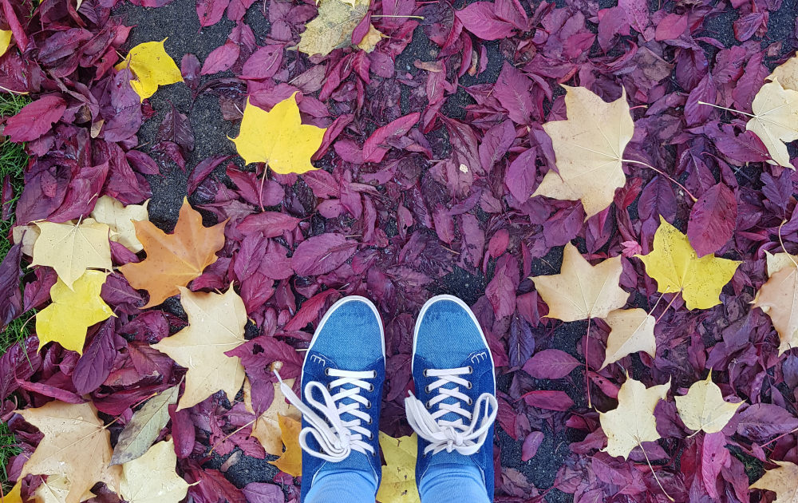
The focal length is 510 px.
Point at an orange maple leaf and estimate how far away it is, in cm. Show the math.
Pixel: (173, 255)
Endpoints: (133, 287), (226, 220)
Size in pixels = √((226 − 133)² + (287 − 220)²) = 115 px
True size ≈ 13.4 cm
Distance from the camera = focal length × true size ÷ size in pixels = 510 × 13.4 ÷ 115 = 59.4 cm
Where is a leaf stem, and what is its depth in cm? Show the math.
Pixel: (664, 175)
Endpoints: (622, 159), (697, 200)
Size in pixels = √((697 − 622)² + (200 − 159)²) = 85 px
True size ≈ 9.9 cm
Distance from the camera = focal length × true size ÷ size in pixels = 510 × 9.9 ÷ 85 = 59.4 cm
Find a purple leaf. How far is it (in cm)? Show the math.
Pixel: (551, 364)
Endpoints: (523, 367), (578, 362)
Size in pixels = √((578 − 523)² + (367 − 362)²) = 55 px
True size ≈ 6.6 cm
Distance from the camera = focal length × true size ÷ size in pixels = 510 × 6.6 ÷ 55 = 61.2 cm
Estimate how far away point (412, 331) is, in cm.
62.8
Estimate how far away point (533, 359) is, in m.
0.609
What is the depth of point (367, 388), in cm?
61.5
